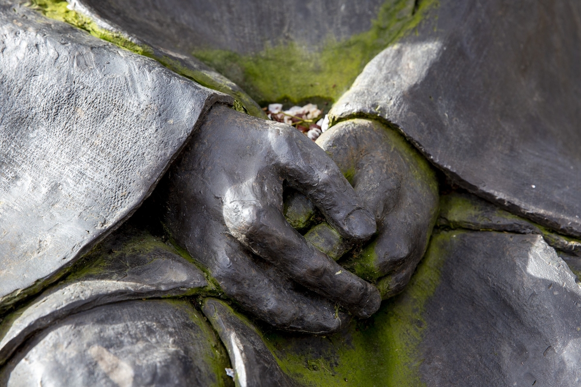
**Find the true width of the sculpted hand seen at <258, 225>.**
10.2 centimeters

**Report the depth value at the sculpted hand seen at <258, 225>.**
43.5 centimeters

